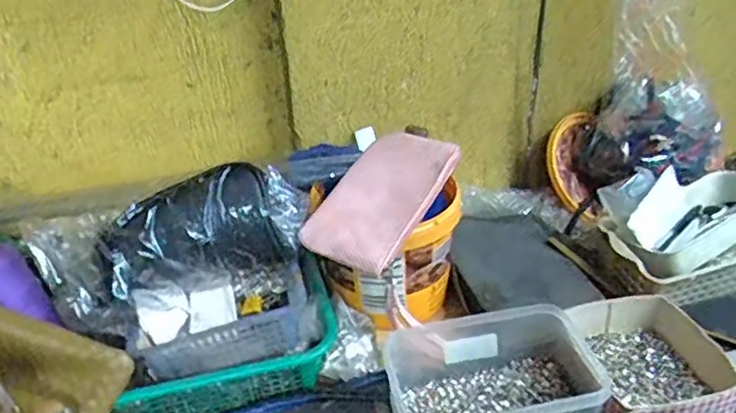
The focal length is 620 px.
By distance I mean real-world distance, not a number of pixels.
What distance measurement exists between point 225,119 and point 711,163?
25.77 inches

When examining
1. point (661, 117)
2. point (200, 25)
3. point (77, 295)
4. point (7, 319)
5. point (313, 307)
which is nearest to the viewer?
point (7, 319)

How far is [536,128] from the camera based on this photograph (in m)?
0.93

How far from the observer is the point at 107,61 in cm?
75.6

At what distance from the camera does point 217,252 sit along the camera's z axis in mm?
641

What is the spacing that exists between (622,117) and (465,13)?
11.08 inches

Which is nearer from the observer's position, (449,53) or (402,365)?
(402,365)

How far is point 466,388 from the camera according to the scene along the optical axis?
2.129 ft

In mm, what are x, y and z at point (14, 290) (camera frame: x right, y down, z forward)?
(-331, 79, 587)

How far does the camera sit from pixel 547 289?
0.74 m

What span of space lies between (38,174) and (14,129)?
2.58 inches

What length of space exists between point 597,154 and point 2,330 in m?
0.75

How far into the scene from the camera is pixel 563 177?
0.89 metres

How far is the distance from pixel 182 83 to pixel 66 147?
170 mm

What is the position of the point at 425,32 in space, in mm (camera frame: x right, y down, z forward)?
(73, -219, 780)

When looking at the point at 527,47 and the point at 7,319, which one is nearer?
the point at 7,319

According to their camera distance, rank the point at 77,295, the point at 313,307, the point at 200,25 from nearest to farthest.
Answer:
the point at 77,295 → the point at 313,307 → the point at 200,25

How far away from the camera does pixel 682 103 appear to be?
81.4cm

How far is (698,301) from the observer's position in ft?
2.41

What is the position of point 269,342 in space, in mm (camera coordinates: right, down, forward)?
(-99, 137, 627)

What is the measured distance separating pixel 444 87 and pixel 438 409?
0.41m

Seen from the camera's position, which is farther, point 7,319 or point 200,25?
point 200,25

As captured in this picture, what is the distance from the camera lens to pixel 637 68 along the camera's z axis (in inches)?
33.01
